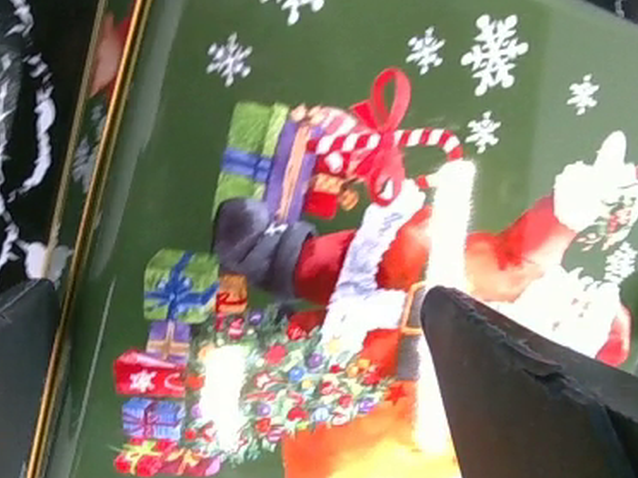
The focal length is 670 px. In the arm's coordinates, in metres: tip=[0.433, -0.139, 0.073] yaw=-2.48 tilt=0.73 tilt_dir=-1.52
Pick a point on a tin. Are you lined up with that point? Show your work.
Tin: at (340, 115)
Going straight down, the gripper lands at: (240, 301)
Gap right in the image ≈ 0.016 m
Gap up in the image ≈ 0.042 m
Image right, in the arm's axes = (cos(yaw), sin(yaw)) = (cos(-2.48), sin(-2.48)) = (-0.789, -0.614)
Image up, in the arm's axes = (-sin(yaw), cos(yaw)) = (0.614, -0.789)
Move = gap right · image right + gap up · image up = 0.016 · (-0.789, -0.614) + 0.042 · (0.614, -0.789) = (0.013, -0.043) m
Goal = tip + move = (0.433, -0.139) + (0.013, -0.043) = (0.446, -0.182) m
Length of the move = √(0.013² + (-0.043)²) = 0.045 m
Lined up (within 0.02 m)? 0.045 ≥ 0.02, so no
